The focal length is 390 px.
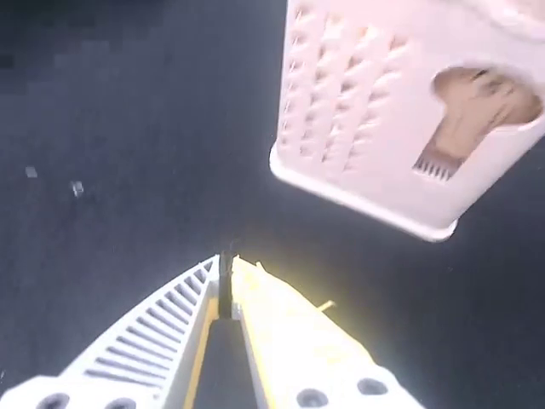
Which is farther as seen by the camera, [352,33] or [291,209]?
[291,209]

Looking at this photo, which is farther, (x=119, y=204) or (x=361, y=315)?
(x=119, y=204)

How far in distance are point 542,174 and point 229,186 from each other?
0.840 ft

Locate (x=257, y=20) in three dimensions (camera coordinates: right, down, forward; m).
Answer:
(-0.005, -0.186, 0.405)

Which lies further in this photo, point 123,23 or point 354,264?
point 123,23

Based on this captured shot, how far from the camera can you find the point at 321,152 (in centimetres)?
26.2

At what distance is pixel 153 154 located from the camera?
0.30 metres

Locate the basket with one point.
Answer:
[399,128]

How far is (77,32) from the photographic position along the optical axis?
385mm

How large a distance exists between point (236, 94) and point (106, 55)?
5.24 inches

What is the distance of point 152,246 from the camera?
0.859ft

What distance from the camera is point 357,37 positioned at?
0.601 feet

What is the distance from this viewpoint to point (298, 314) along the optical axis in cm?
9.8

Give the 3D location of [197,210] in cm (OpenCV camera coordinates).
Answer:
(-4.7, 0.8, 28.0)

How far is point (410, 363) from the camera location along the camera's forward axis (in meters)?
0.23

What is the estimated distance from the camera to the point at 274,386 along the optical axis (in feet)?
0.25

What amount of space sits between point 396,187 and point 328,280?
7.7cm
